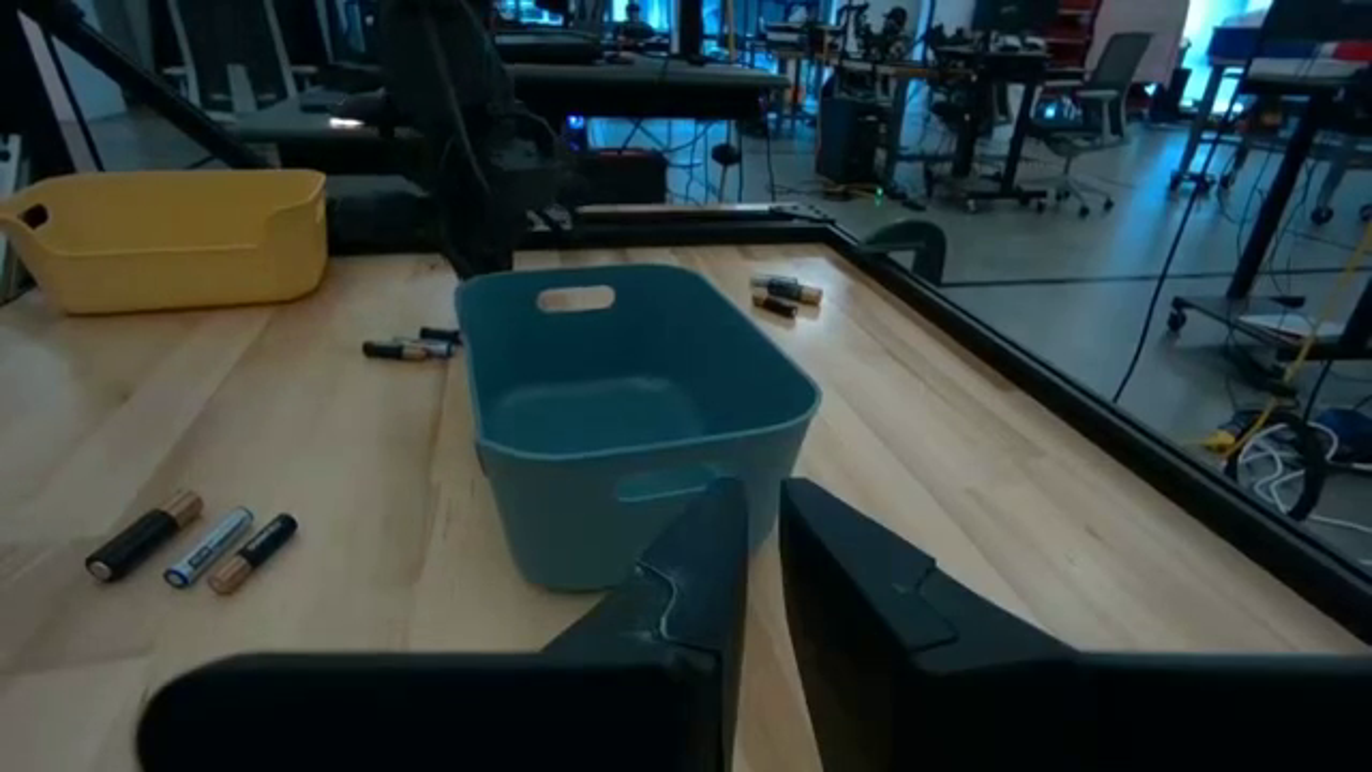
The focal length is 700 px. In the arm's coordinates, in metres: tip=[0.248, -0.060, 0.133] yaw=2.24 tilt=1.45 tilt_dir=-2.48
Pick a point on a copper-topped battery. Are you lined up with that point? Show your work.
Copper-topped battery: pixel (136, 543)
Where the gripper would land if lowered vertically: below the picture
Gap right in the picture ≈ -0.245 m
Gap up in the picture ≈ 0.145 m
Picture right, in the arm's axes = (cos(yaw), sin(yaw)) = (cos(2.24), sin(2.24)) = (-0.620, 0.784)
Picture up, in the arm's axes = (-sin(yaw), cos(yaw)) = (-0.784, -0.620)
Move = gap right * picture right + gap up * picture up = -0.245 * (-0.620, 0.784) + 0.145 * (-0.784, -0.620) = (0.038, -0.282) m
Goal = tip + move = (0.248, -0.060) + (0.038, -0.282) = (0.286, -0.342) m
Length of the move = sqrt(0.038^2 + (-0.282)^2) = 0.285 m
Lined up (within 0.02 m)? 0.285 >= 0.02, so no
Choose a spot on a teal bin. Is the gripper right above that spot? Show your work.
Teal bin: pixel (639, 399)
Where the gripper would land if lowered vertically: below the picture
Gap right in the picture ≈ -0.038 m
Gap up in the picture ≈ 0.293 m
Picture right, in the arm's axes = (cos(yaw), sin(yaw)) = (cos(2.24), sin(2.24)) = (-0.620, 0.784)
Picture up, in the arm's axes = (-sin(yaw), cos(yaw)) = (-0.784, -0.620)
Move = gap right * picture right + gap up * picture up = -0.038 * (-0.620, 0.784) + 0.293 * (-0.784, -0.620) = (-0.206, -0.211) m
Goal = tip + move = (0.248, -0.060) + (-0.206, -0.211) = (0.042, -0.271) m
Length of the move = sqrt((-0.206)^2 + (-0.211)^2) = 0.295 m
Lined up (within 0.02 m)? 0.295 >= 0.02, so no
